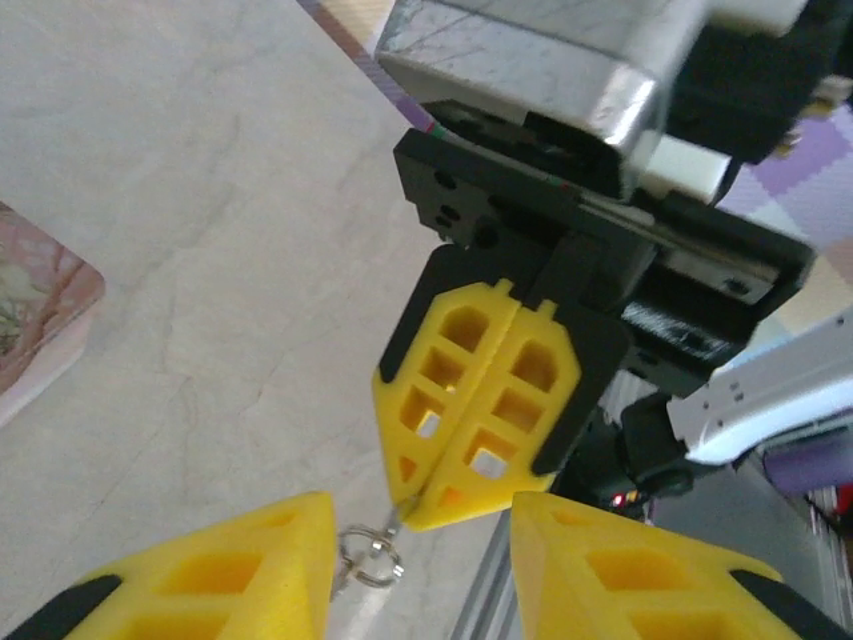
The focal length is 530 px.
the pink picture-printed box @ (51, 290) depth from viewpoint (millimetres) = 275
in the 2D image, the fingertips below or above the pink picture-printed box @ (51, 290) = below
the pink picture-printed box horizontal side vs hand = left
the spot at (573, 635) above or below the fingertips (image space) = below
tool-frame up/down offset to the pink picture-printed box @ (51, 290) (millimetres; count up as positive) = -33
